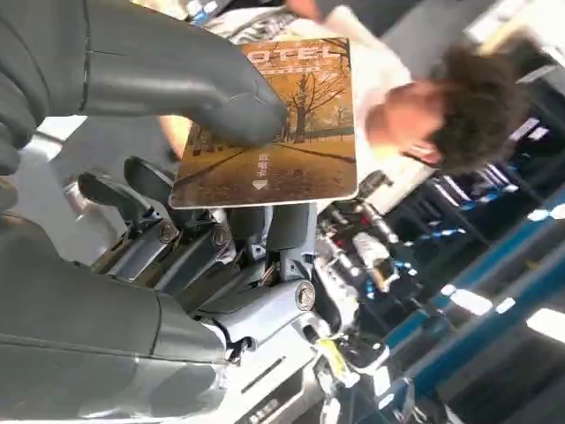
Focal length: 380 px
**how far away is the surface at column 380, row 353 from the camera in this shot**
2037 mm

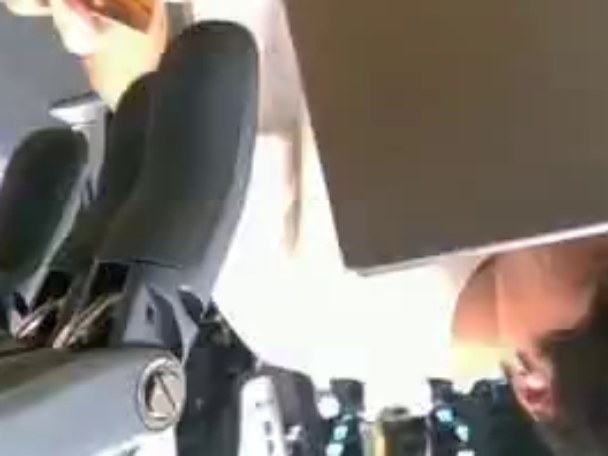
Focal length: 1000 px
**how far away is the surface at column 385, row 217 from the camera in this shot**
341 mm

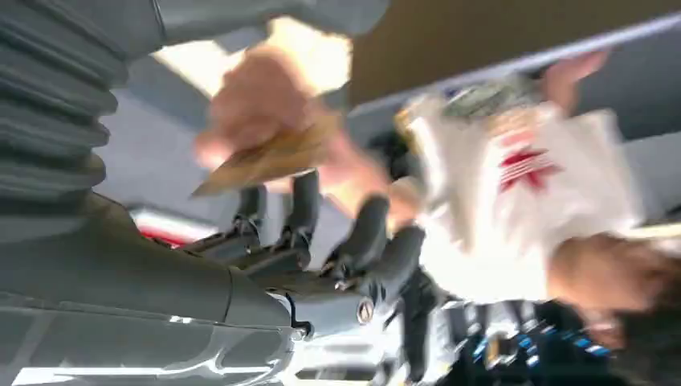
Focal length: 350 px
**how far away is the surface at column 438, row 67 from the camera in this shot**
164 mm

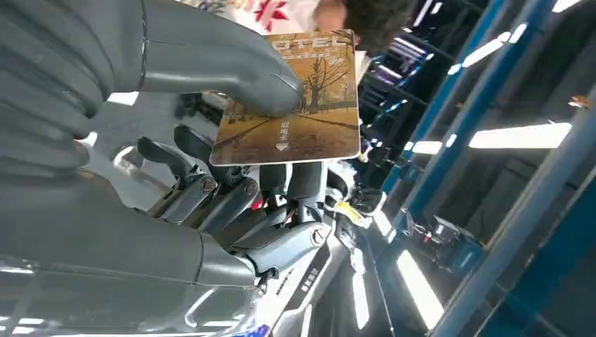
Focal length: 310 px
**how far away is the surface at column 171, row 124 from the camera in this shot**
2369 mm

